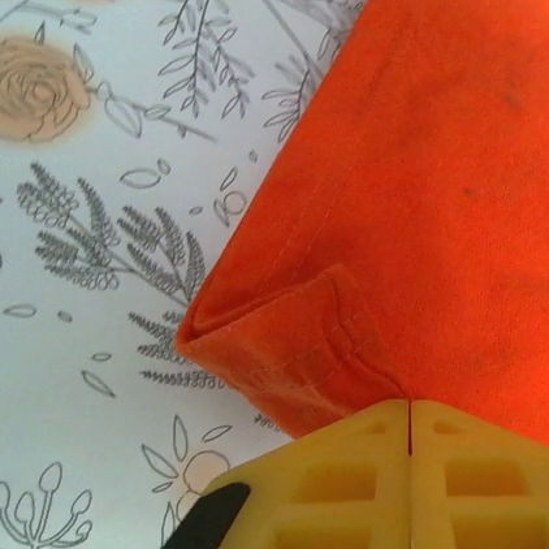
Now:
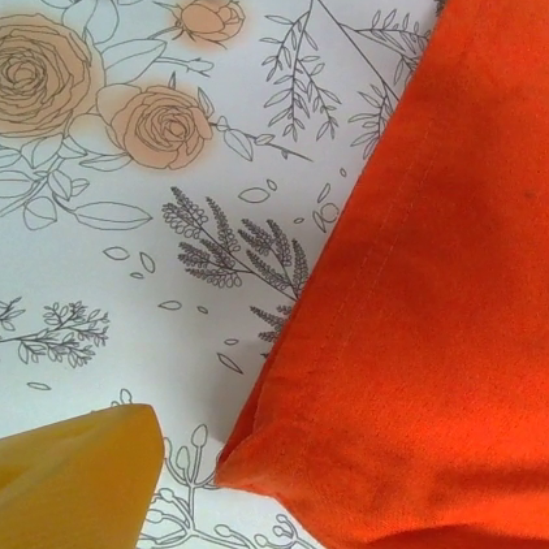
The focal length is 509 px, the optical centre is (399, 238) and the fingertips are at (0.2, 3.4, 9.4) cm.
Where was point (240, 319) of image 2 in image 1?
[114, 328]
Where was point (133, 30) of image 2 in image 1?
out of view
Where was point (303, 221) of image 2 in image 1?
[202, 212]
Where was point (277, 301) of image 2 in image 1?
[164, 306]
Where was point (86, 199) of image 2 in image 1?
out of view
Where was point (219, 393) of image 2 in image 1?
[82, 425]
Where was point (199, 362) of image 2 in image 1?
[57, 384]
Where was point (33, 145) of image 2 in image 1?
out of view
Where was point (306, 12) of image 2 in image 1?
out of view
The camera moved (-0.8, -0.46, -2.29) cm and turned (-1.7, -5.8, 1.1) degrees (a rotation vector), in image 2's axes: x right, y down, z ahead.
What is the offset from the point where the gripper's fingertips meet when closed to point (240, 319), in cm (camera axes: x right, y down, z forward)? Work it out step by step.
Same point in image 1: (114, 328)
Lens distortion: small
With the camera's turn undone = (114, 328) rotated by (1.7, 5.8, -1.1) degrees = (181, 313)
Disparity in x = 181 - 240 = -59 px
Pixels from centre = 181 - 399 = -218 px
Depth = (focal length * move right - pixels from centre * move ahead) / disparity = (509 * (-0.8) - (-218) * (-2.29)) / (-59) = (-407.2 - 499.22) / (-59) = -906.42 / (-59) = 15.4 cm
Right of the camera = (x - centre x) * depth / focal length = (240 - 399) * 15.4 / 509 = -4.8 cm
Down from the camera = (y - centre y) * depth / focal length = (319 - 238) * 15.4 / 509 = 2.5 cm
From the fingertips = (right, down, depth) - fingertips = (-4.8, 2.5, 15.4) - (0.2, 3.4, 9.4) = (-5.0, -0.9, 6.0) cm
If I closed now, would that point be between the fingertips? no
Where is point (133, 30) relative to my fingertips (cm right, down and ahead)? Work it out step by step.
Same point in image 1: out of view, so can't triangulate
Depth by eye ≈ 15.7 cm
Right of the camera = (x - centre x) * depth / focal length = (133 - 399) * 15.7 / 509 = -8.2 cm
Down from the camera = (y - centre y) * depth / focal length = (30 - 238) * 15.7 / 509 = -6.4 cm
From the fingertips = (right, down, depth) - fingertips = (-8.2, -6.4, 15.7) - (0.2, 3.4, 9.4) = (-8.4, -9.8, 6.3) cm
If I closed now, would that point be between the fingertips? no
